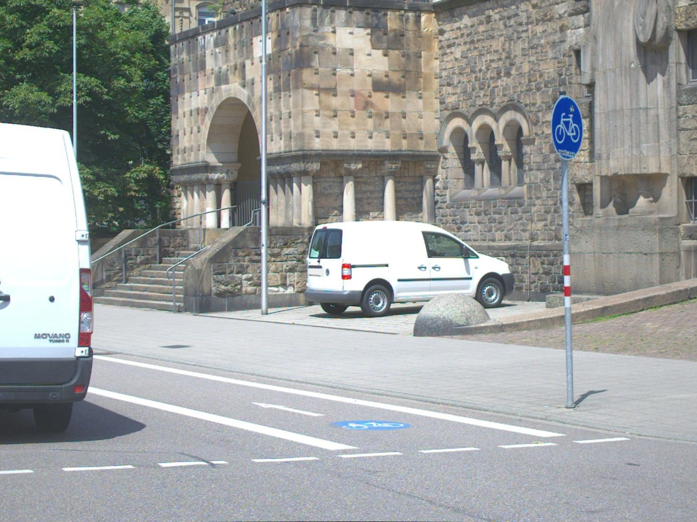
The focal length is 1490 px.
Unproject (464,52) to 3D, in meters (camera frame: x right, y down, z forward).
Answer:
(2.65, -4.77, 34.29)

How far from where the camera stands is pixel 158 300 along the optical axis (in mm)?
35054

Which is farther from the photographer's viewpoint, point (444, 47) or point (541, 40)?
point (444, 47)

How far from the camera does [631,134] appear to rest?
28300 millimetres

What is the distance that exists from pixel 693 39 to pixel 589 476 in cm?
1865

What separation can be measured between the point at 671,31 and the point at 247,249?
1012 centimetres

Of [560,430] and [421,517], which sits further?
[560,430]

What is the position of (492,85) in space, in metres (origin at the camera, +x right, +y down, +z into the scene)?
(3.22, -3.90, 33.29)

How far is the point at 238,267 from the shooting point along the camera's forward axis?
32.0m

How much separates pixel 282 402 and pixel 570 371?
4.34 metres

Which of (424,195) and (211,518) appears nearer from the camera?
(211,518)

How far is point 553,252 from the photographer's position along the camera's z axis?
31199 millimetres

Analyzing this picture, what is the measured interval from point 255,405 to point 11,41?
3138 centimetres

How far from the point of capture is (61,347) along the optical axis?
11093 mm

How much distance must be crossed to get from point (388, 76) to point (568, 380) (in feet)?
57.5

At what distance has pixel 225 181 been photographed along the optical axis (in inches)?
1483

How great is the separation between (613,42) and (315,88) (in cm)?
715

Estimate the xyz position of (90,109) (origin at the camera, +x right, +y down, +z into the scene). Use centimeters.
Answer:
(-693, -405, 4004)

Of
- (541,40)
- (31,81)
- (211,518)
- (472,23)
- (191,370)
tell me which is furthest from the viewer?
(31,81)

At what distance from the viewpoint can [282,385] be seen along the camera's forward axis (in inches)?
696

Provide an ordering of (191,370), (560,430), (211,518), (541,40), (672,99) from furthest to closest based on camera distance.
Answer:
(541,40) > (672,99) > (191,370) > (560,430) > (211,518)

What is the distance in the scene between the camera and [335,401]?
1578 centimetres

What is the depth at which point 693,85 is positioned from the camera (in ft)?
90.8
